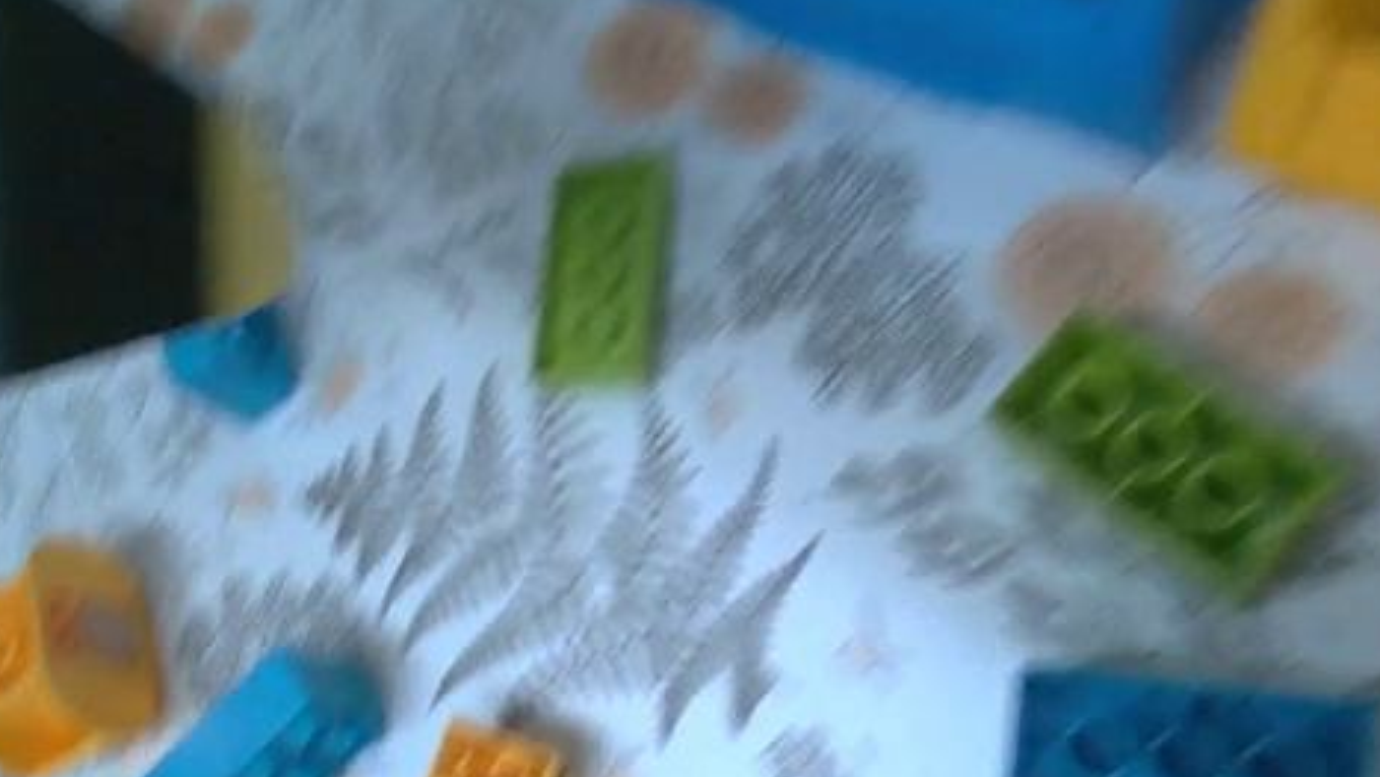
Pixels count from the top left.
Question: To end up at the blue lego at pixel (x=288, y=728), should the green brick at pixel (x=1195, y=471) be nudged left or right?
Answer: left

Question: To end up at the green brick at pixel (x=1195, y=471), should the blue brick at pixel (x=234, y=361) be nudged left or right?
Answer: right

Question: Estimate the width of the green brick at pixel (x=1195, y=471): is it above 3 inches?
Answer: no

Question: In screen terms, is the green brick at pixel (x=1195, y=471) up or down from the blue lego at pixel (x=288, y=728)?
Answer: up

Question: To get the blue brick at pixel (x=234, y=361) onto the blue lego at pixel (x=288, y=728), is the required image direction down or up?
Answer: down

